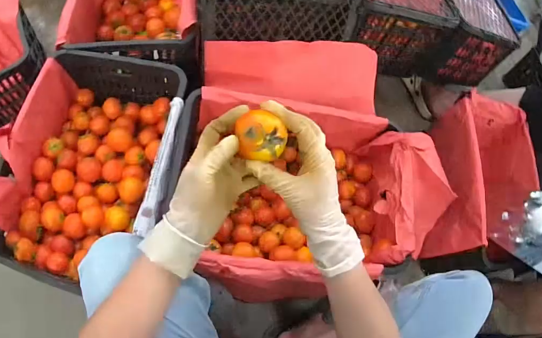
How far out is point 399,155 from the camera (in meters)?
0.692

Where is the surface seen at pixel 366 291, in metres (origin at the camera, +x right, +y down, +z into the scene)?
(0.124, 0.153, 0.383)

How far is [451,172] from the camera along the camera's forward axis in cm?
87.1

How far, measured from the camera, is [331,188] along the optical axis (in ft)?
1.183

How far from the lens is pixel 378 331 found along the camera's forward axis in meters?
0.376

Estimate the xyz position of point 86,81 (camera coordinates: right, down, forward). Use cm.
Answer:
(-45.3, -21.5, 70.4)

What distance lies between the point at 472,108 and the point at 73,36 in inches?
43.10

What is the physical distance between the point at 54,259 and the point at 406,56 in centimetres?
101.2

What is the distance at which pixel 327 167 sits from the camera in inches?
14.12

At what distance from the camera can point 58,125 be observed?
69.6 cm

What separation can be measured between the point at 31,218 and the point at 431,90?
136.0cm

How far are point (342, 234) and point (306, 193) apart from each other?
6.7 centimetres

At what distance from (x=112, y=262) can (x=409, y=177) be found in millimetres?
598

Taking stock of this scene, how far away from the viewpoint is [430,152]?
0.708m

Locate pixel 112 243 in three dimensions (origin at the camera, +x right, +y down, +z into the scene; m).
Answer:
(-0.192, 0.097, 0.367)

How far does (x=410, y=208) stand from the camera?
25.79 inches

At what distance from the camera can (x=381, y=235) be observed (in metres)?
0.742

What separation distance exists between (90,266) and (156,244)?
127mm
